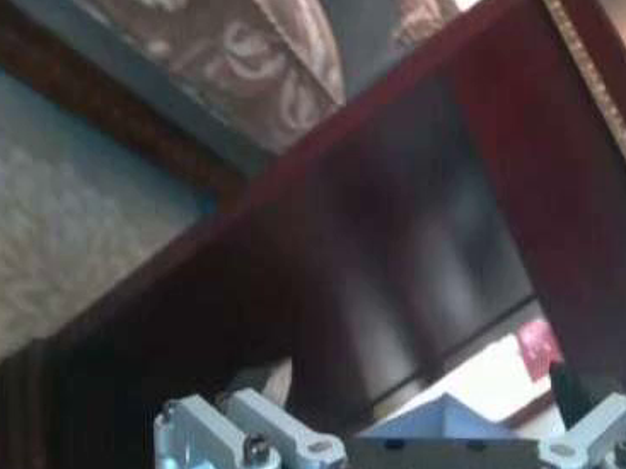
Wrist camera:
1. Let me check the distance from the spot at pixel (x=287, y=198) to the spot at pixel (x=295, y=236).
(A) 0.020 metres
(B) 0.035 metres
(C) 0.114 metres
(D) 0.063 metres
(D)
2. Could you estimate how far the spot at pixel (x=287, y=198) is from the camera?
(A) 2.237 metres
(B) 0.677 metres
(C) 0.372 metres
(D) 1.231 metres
(B)
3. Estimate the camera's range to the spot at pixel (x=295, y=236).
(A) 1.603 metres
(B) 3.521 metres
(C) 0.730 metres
(C)
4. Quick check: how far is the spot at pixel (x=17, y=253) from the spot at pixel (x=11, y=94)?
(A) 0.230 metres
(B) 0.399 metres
(A)
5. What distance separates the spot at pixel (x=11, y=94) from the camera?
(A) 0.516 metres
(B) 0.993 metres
(B)
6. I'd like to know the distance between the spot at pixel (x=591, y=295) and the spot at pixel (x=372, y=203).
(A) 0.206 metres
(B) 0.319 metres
(B)
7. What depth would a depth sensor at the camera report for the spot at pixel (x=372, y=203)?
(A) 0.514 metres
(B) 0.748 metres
(B)
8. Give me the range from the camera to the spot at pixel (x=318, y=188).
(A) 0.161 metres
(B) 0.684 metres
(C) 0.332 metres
(B)
